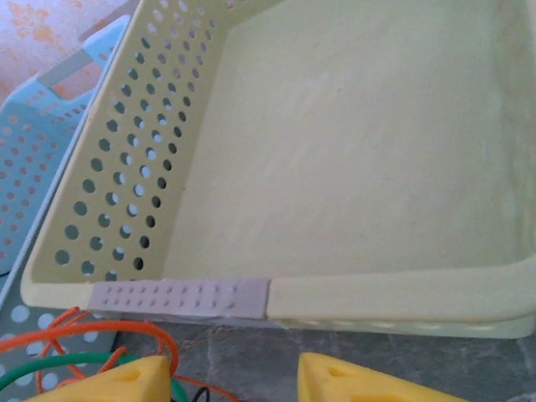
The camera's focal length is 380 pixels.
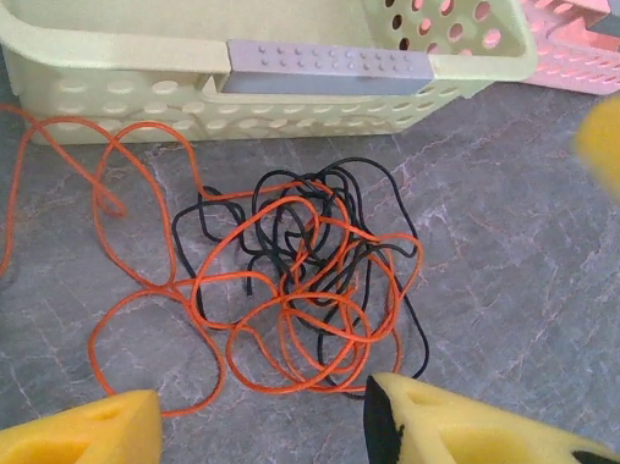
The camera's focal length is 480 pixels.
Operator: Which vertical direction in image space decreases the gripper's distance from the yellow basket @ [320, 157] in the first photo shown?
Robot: Up.
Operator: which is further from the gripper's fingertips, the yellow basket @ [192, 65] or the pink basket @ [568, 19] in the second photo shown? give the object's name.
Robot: The pink basket.
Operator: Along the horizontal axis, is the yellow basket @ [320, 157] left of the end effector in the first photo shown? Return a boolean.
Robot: False
